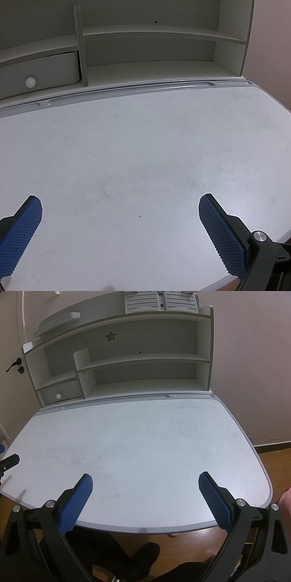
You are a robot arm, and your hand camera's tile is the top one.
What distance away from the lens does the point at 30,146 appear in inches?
10.71

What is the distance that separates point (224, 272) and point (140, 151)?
197mm

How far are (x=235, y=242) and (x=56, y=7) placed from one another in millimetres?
574

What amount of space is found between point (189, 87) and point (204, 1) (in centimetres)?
34.2

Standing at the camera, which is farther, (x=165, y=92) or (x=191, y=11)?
(x=191, y=11)

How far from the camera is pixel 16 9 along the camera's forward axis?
333mm

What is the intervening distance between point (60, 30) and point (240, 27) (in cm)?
53.8

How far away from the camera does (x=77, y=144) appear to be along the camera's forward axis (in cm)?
28.4

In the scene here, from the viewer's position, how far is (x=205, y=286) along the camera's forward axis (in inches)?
5.98

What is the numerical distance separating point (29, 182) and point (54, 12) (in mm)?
444

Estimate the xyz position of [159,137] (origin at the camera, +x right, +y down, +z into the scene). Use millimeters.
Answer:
(22, -12, 311)

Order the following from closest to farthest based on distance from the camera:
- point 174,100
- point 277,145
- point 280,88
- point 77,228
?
point 77,228, point 277,145, point 174,100, point 280,88

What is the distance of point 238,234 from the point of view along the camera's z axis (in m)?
0.076

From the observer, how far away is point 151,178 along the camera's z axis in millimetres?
250

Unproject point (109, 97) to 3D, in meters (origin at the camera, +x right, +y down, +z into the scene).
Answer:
(-0.074, -0.100, 0.396)

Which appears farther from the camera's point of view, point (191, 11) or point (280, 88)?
point (280, 88)

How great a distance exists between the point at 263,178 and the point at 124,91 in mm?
329

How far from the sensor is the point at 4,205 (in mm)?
192

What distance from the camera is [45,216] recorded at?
7.58 inches

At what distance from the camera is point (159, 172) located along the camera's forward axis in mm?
258

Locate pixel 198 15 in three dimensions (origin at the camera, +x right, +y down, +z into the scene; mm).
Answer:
(190, -423, 524)

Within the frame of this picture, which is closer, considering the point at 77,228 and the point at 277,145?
the point at 77,228

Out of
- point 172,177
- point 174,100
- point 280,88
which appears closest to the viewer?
point 172,177
